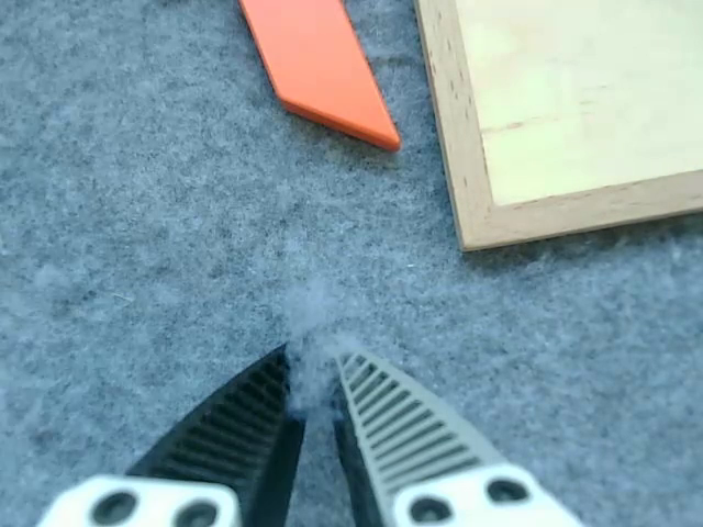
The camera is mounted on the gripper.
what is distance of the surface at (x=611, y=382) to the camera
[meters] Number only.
0.122
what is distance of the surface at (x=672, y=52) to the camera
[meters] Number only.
0.125
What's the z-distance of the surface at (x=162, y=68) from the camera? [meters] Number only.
0.143
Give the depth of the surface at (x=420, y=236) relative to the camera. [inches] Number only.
5.1
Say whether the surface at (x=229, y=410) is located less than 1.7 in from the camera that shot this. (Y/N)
N
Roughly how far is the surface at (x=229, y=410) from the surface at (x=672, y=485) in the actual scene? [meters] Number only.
0.106
